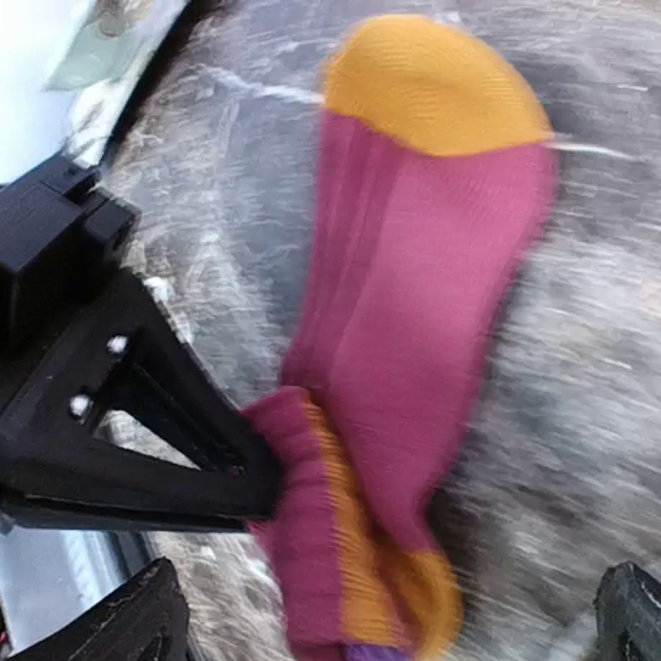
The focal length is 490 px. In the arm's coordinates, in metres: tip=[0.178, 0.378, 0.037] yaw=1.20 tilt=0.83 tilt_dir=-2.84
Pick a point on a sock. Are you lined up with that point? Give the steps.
Sock: pixel (439, 172)
Spot straight below the gripper: (445, 574)
Offset right in the image ≈ 0.001 m
Offset up in the image ≈ 0.103 m
Image right, in the arm's axes = (cos(yaw), sin(yaw)) = (cos(1.20), sin(1.20)) = (0.362, 0.932)
Image up, in the arm's axes = (-sin(yaw), cos(yaw)) = (-0.932, 0.362)
Move = offset right × image right + offset up × image up = 0.001 × (0.362, 0.932) + 0.103 × (-0.932, 0.362) = (-0.096, 0.038) m
New position = tip + move = (0.178, 0.378) + (-0.096, 0.038) = (0.082, 0.416) m
Distance to move = √((-0.096)² + 0.038²) = 0.103 m
Lined up (within 0.02 m)? 0.103 ≥ 0.02, so no
